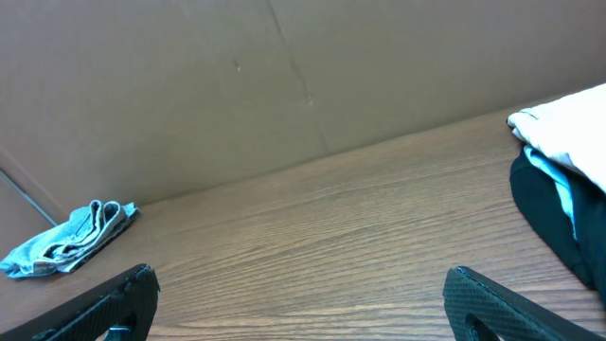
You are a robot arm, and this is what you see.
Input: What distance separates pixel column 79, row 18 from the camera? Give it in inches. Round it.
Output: About 22 inches from the camera.
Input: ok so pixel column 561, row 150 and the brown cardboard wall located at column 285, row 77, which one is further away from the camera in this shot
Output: It's the brown cardboard wall located at column 285, row 77.
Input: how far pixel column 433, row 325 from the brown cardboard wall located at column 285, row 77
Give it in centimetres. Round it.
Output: Close to 46 centimetres.
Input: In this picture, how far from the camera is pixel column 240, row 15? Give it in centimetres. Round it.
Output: Pixel column 240, row 15 sits about 52 centimetres away.
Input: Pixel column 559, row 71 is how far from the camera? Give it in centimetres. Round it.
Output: It's about 51 centimetres away.
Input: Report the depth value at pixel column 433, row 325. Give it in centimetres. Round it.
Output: Approximately 26 centimetres.
